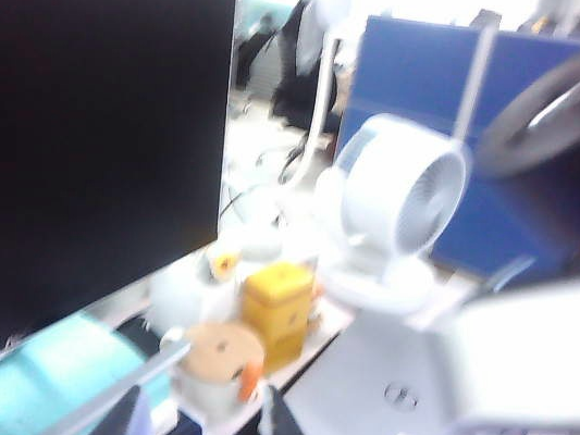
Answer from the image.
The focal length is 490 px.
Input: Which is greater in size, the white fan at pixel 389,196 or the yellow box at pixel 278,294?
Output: the white fan
